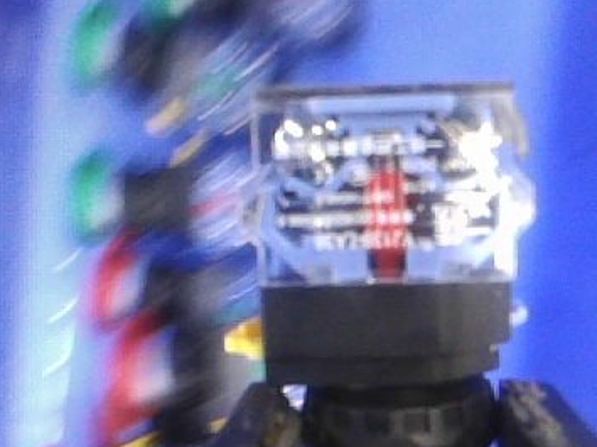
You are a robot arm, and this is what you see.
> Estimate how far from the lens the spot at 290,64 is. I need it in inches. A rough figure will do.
It's roughly 13 in from the lens.
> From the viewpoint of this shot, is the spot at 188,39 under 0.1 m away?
No
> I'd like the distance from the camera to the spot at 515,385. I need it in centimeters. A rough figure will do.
Estimated at 11 cm.
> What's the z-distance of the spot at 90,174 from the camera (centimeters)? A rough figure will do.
The spot at 90,174 sits about 33 cm away.
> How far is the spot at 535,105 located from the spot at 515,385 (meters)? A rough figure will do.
That's roughly 0.23 m.
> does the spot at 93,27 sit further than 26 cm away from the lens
Yes
